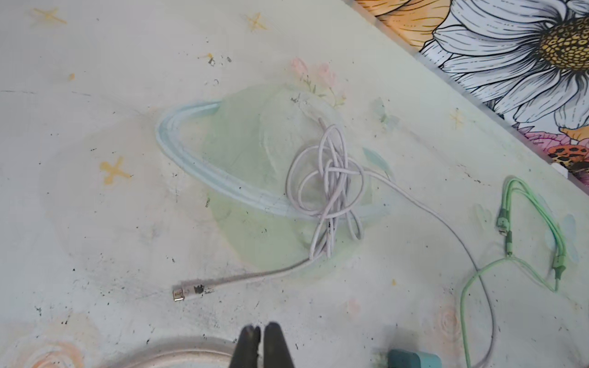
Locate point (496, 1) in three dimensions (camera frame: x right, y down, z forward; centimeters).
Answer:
(26.3, -22.6, 42.7)

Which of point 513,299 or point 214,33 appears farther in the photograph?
point 513,299

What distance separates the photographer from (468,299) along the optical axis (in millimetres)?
404

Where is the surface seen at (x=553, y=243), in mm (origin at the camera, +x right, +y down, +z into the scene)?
(396, 84, 531)

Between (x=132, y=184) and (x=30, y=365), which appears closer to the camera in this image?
(x=30, y=365)

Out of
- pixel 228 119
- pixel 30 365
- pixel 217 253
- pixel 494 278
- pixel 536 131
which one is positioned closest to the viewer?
pixel 30 365

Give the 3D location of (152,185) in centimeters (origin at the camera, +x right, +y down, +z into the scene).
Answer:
(-11.9, 0.1, 24.6)

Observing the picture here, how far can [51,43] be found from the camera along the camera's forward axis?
0.229 meters

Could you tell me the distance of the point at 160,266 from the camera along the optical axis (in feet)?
0.776

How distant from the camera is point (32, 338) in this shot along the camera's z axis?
0.188m

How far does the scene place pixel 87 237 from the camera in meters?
0.215

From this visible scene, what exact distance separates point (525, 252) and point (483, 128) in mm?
180

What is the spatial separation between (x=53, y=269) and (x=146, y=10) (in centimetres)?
22.7

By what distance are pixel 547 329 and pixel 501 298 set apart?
95 millimetres

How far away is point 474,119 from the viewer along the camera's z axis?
0.511 metres

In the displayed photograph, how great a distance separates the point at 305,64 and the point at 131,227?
25.1 centimetres

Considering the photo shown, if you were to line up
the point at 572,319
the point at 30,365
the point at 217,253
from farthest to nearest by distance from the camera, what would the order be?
the point at 572,319 → the point at 217,253 → the point at 30,365

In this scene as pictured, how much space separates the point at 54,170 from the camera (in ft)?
0.697

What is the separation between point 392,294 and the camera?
346mm

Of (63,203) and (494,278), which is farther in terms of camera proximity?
(494,278)

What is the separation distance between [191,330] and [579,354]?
548 millimetres

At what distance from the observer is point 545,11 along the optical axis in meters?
0.424

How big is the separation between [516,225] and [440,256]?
0.179m
